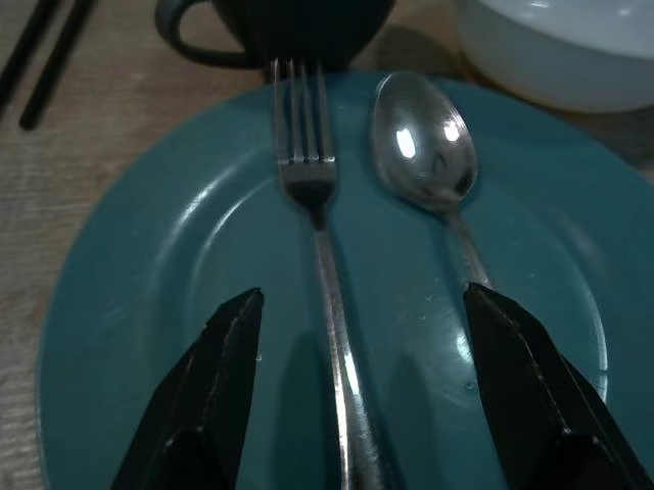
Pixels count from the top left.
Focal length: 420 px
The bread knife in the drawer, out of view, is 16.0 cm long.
<question>Let me know the depth of the surface at column 587, row 408.</question>
<answer>67 millimetres.</answer>
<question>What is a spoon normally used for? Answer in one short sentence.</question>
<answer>A spoon is normally used for scooping, stirring or eating food.</answer>
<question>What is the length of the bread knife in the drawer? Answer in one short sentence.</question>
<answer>The bread knife is 16.0 cm long.</answer>
<question>Estimate depth: the surface at column 187, row 466.</question>
<answer>64 millimetres.</answer>
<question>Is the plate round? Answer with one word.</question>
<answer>Yes</answer>
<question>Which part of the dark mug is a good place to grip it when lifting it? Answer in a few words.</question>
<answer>By its handle.</answer>
